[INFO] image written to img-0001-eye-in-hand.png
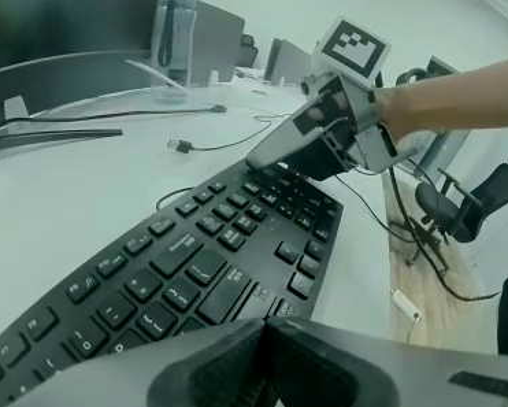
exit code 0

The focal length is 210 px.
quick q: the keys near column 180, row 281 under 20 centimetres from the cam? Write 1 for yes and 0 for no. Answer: 1
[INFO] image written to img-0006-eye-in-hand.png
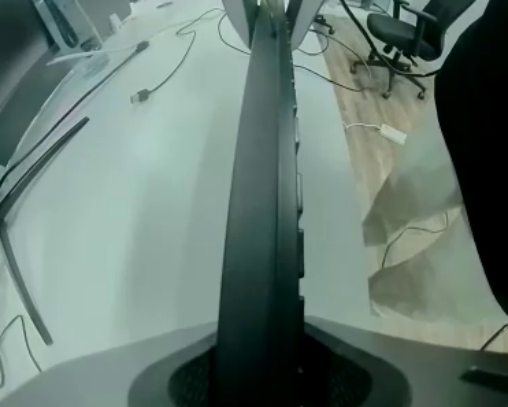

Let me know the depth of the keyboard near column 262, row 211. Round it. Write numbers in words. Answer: Eight centimetres
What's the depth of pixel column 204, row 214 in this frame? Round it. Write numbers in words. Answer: Twenty centimetres
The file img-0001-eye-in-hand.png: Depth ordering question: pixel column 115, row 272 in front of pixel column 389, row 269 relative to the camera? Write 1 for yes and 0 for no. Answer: 1
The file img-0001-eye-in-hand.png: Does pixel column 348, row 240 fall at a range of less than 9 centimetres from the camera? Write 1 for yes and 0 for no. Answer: 0
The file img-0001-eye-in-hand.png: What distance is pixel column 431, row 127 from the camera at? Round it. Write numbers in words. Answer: Nineteen centimetres
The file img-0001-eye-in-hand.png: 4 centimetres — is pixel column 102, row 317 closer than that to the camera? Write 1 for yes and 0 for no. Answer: 0
